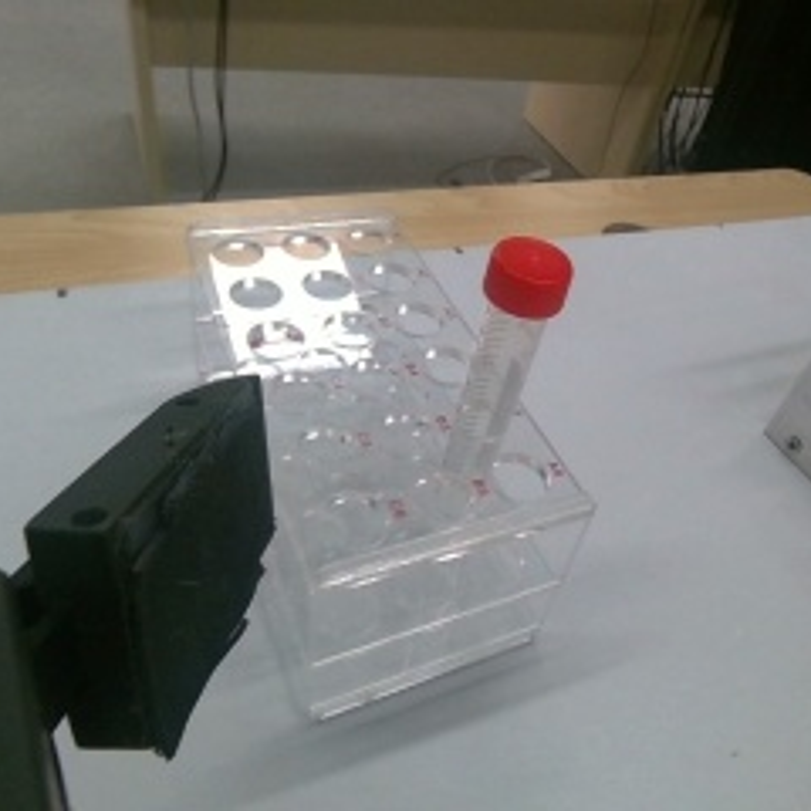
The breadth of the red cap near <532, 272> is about 19 mm.
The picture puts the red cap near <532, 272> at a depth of 175 mm.
